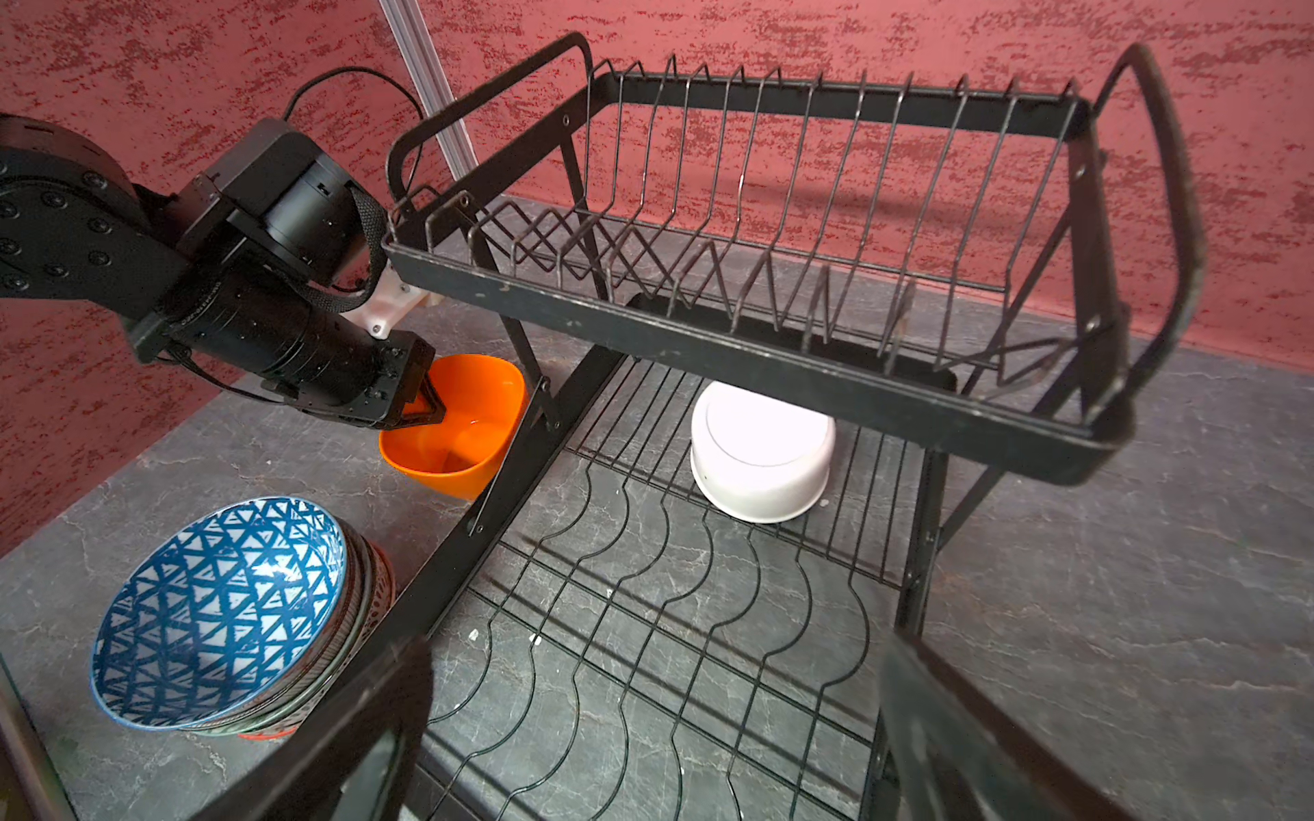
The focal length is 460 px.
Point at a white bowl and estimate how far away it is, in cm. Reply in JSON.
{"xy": [764, 446], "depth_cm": 31.9}
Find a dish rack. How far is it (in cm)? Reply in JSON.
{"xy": [654, 642], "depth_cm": 30.6}
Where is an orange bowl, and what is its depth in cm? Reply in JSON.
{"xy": [449, 454], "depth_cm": 42.3}
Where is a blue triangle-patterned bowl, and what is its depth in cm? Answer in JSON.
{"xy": [221, 611], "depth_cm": 28.5}
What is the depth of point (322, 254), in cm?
26.4
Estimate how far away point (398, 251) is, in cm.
19.5
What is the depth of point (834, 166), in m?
0.494
